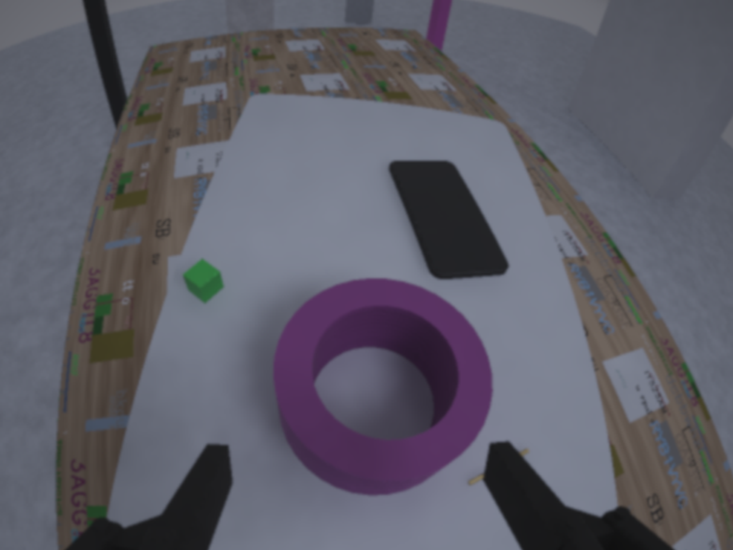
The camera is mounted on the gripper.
How far does the phone at pixel [446, 220] lie from the point of view of this shot?
34.0 cm

How far is the cube at pixel [203, 280] located from pixel [614, 346]?
31.8 cm

How far off is the cube at pixel [203, 280] from whoever took this picture?
25.9 cm

Which is the more faraway one, pixel [264, 71] or pixel [103, 181]?
pixel [264, 71]

Pixel [628, 107] is how far from the camera?
181.0 cm

Assess if pixel [379, 158] is at a larger distance from the camera than pixel [614, 346]. Write 1 for yes and 0 for no.
1

